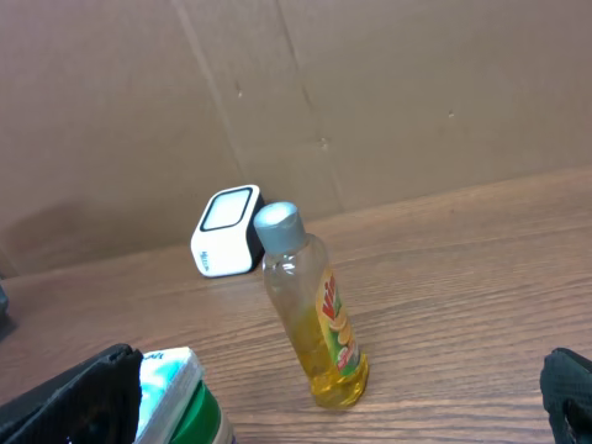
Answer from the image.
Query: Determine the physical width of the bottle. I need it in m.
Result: 0.046 m
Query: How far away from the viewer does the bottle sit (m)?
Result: 0.280 m
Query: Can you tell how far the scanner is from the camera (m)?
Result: 0.551 m
